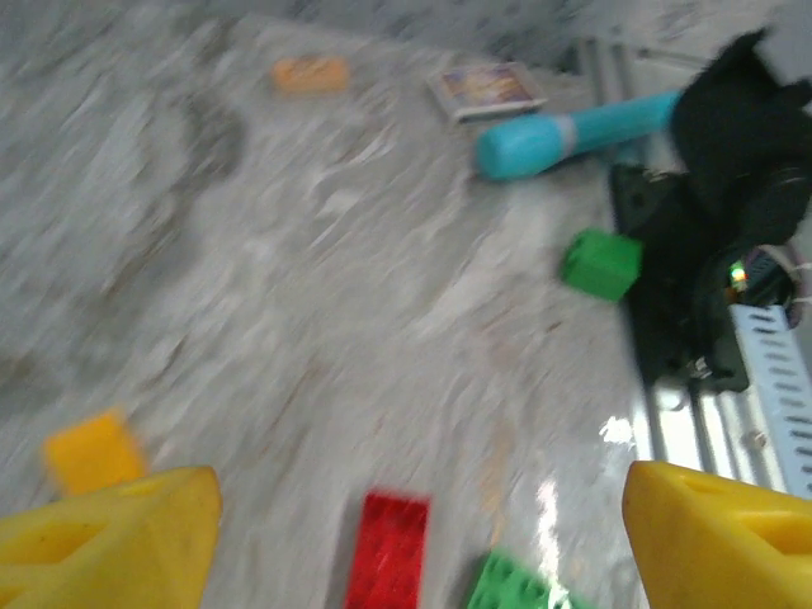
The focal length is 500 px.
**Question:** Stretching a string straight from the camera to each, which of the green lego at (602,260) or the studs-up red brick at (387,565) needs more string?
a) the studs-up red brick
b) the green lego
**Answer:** b

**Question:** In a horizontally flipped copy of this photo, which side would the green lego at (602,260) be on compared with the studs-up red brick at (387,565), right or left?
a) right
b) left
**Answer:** b

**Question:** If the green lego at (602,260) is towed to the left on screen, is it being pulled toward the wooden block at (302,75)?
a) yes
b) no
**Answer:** a

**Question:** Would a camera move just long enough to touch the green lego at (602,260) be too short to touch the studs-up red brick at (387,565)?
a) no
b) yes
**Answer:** a

